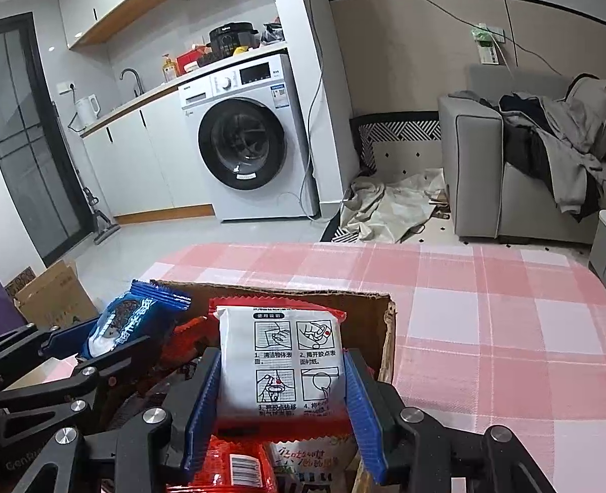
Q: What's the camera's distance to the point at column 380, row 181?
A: Depth: 6.4 ft.
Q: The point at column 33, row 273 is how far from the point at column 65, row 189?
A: Roughly 4.1 ft.
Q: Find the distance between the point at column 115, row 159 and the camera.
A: I'd estimate 7.4 ft.
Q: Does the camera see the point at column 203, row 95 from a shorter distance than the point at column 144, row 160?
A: Yes.
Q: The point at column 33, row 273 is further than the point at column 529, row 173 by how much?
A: Roughly 0.9 ft.
